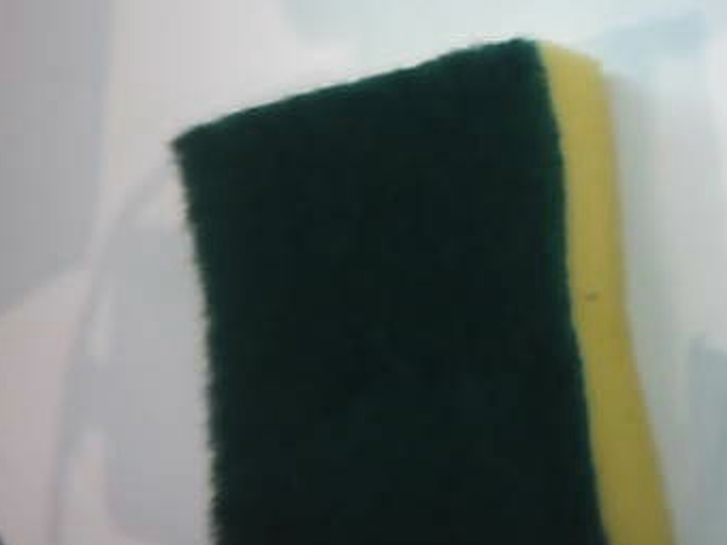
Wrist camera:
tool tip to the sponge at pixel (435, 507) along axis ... 3.4 cm
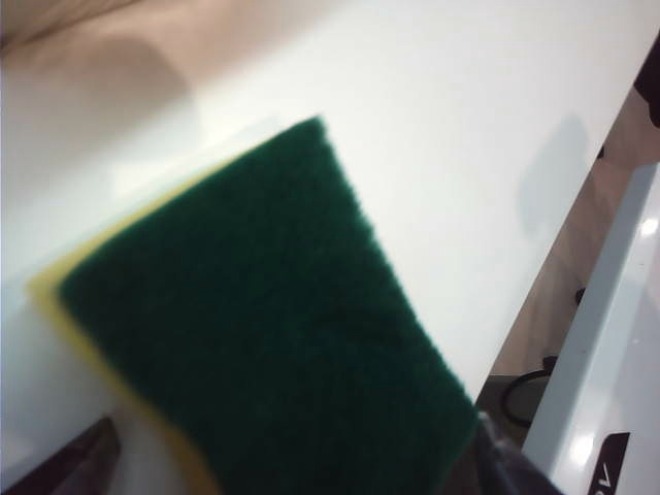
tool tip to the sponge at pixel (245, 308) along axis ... 1.7 cm
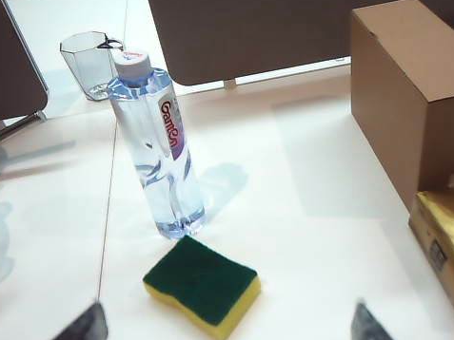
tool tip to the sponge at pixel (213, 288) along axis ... 24.8 cm
